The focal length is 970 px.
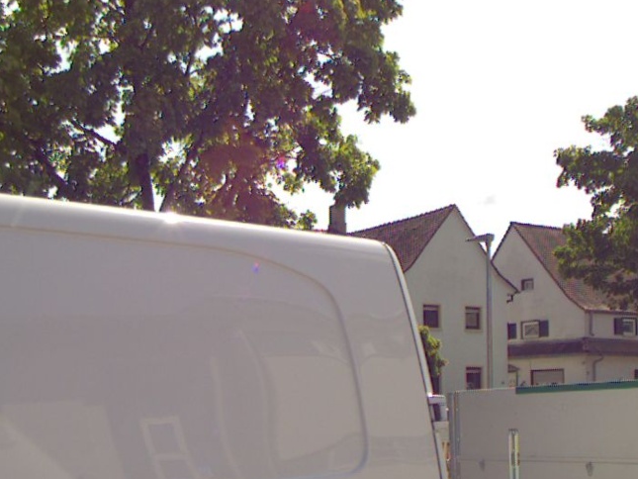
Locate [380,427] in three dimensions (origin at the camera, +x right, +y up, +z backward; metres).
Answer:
(0.14, -0.42, -2.22)

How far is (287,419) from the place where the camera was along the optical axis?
2.08 meters

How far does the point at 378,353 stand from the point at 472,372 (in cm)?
30

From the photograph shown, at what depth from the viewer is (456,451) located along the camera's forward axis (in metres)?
2.34

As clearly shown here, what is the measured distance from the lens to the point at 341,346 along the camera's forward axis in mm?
2255

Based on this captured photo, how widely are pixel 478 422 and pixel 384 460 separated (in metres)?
0.34

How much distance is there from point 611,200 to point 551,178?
155 inches

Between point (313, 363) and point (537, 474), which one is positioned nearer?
point (313, 363)

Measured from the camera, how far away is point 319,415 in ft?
6.99

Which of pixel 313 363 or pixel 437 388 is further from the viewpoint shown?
pixel 437 388

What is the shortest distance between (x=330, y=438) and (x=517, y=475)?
0.59 meters

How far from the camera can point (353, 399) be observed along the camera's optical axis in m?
2.21

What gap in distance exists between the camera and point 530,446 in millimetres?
2507

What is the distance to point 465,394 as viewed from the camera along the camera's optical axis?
2431 mm

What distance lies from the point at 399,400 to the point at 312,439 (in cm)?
29

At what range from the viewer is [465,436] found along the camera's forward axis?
2383 millimetres

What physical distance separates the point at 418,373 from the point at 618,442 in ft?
7.52

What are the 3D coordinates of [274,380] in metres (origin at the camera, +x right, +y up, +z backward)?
(-0.10, -0.30, -2.13)

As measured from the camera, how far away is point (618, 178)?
23618mm

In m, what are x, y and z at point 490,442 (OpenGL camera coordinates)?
(0.43, -0.49, -2.44)
